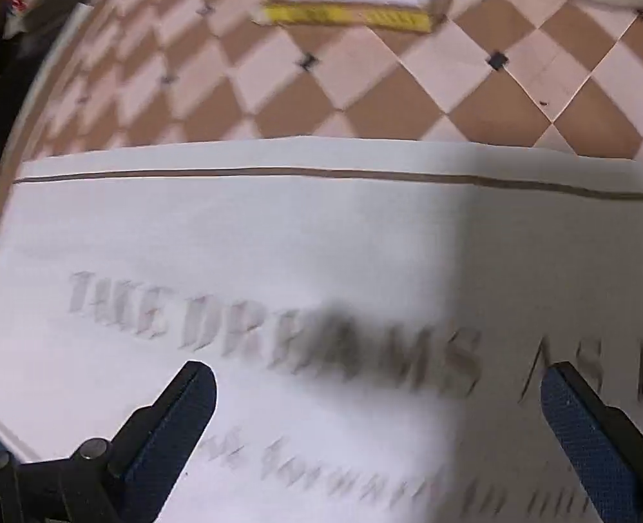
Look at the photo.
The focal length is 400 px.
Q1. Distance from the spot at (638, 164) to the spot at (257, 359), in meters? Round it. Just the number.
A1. 0.25

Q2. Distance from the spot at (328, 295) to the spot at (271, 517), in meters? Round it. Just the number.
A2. 0.13

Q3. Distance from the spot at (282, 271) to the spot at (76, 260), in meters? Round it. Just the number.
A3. 0.18

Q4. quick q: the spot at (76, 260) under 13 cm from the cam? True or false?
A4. False.

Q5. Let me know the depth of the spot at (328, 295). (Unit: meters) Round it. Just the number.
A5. 0.21

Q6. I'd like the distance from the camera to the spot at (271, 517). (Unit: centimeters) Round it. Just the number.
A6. 18

